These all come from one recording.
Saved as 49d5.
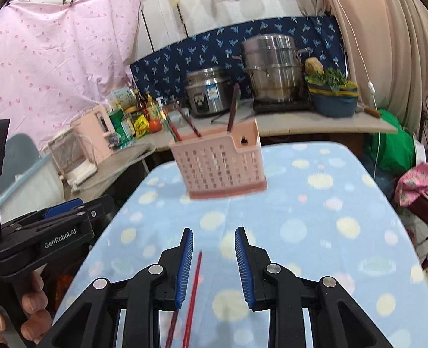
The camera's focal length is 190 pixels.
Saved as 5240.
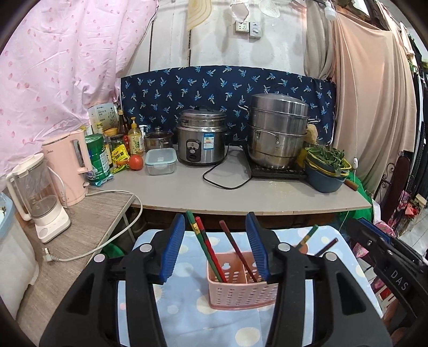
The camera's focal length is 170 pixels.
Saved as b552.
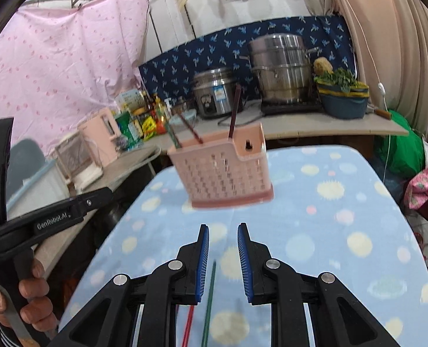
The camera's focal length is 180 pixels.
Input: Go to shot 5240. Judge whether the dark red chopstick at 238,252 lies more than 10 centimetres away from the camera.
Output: Yes
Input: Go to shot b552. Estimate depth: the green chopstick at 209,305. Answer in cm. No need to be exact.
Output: 21 centimetres
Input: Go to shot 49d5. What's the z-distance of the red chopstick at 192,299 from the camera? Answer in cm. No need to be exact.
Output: 23 centimetres
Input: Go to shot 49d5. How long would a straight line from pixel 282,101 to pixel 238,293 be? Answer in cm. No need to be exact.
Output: 79 centimetres
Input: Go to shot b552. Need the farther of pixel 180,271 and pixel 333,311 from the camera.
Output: Pixel 180,271
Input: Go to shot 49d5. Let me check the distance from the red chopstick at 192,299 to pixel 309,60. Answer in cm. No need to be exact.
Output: 104 centimetres
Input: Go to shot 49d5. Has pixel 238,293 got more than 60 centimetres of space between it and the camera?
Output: No
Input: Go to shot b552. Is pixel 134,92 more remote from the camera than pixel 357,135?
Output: Yes
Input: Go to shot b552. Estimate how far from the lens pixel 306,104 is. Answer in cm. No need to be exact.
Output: 67 centimetres
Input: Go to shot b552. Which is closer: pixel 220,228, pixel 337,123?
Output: Pixel 220,228
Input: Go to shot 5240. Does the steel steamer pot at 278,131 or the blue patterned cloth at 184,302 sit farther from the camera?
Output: The steel steamer pot
